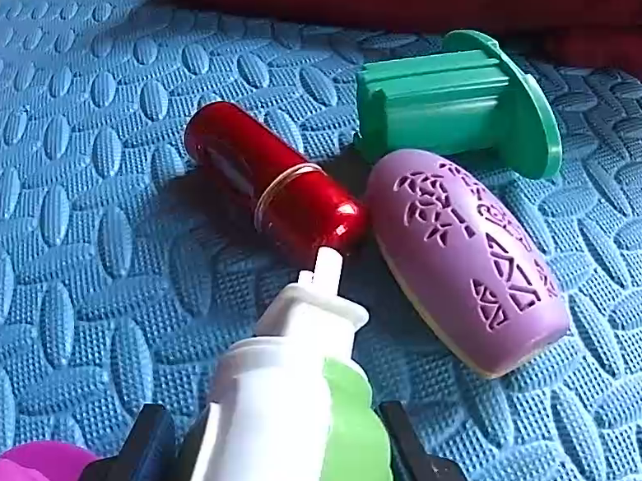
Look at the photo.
Depth to the purple roller seen at <470, 269>, please. Answer in inches. Round it. Number only.
Answer:
5
is the red cylinder seen at <291, 199> over 2 inches wide
Answer:
no
